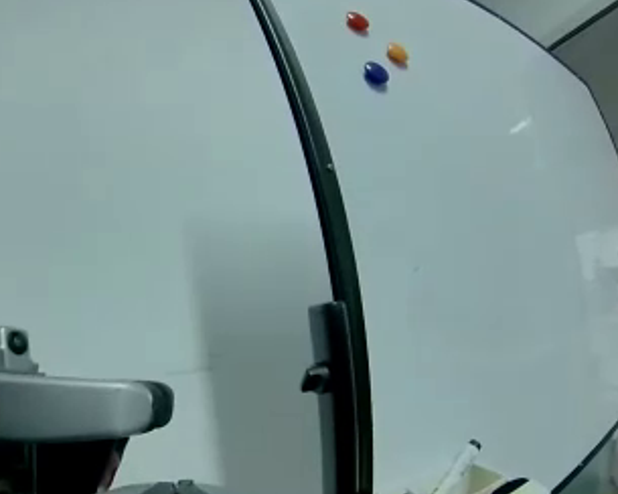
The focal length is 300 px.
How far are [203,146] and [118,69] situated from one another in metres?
0.343

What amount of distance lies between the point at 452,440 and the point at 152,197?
0.699 meters

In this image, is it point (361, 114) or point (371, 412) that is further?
point (361, 114)

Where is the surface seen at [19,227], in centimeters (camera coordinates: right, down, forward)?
(-61.7, -8.5, 48.7)

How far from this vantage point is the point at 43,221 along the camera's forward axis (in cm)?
51.9

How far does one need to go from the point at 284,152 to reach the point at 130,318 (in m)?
0.586

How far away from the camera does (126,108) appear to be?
0.693 metres

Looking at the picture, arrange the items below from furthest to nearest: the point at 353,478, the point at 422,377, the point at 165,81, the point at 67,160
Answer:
1. the point at 165,81
2. the point at 67,160
3. the point at 422,377
4. the point at 353,478

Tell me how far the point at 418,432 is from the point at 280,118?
0.835 meters

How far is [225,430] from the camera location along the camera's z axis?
1.922 ft

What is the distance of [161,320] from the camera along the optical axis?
58.4 centimetres

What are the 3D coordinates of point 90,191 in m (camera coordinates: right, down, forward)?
(-0.477, -0.156, 0.591)

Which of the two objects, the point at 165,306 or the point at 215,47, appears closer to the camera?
the point at 165,306

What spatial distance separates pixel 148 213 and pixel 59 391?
631mm

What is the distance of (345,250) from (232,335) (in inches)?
18.61

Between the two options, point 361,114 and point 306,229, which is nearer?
point 361,114

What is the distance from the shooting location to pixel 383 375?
0.825 ft

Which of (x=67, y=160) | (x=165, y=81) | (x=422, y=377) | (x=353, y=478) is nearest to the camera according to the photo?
(x=353, y=478)

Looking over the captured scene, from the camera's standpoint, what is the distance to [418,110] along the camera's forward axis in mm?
363

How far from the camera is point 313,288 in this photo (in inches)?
30.56

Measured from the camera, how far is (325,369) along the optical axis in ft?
0.750

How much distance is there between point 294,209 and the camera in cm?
81.6

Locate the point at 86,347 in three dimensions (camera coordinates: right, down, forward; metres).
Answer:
(-0.449, 0.194, 0.490)
